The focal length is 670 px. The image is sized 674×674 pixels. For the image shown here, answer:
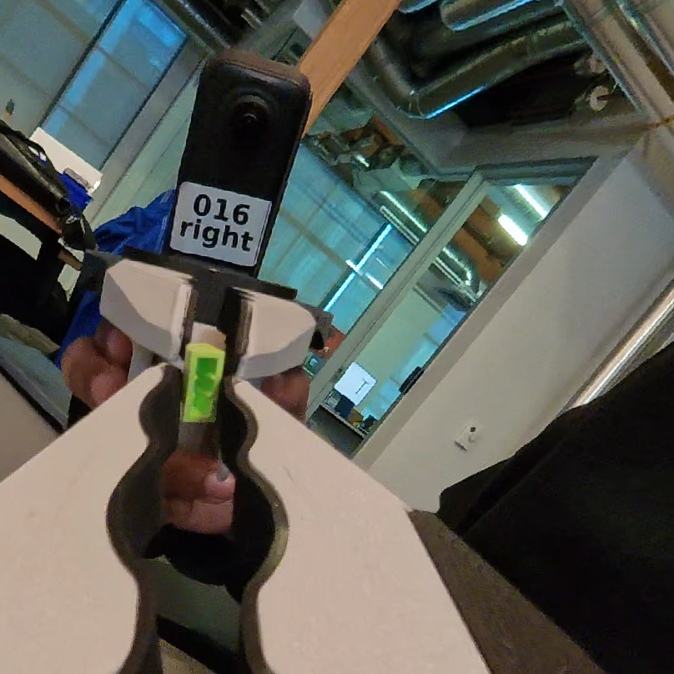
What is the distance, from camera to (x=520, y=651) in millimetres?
75

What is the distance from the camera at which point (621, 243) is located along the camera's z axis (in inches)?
137.37

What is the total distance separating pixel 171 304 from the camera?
0.166 m

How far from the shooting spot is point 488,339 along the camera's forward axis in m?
3.362

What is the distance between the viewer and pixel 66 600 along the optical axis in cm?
7.1

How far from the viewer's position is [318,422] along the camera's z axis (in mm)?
4687

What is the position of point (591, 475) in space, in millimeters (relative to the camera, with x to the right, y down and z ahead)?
(113, 68, 334)

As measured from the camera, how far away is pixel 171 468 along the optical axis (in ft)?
0.846

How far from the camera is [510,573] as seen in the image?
31.8 cm

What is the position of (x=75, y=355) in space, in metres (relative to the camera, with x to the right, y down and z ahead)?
(-0.105, 0.008, 0.254)

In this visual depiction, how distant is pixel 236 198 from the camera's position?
0.959 feet
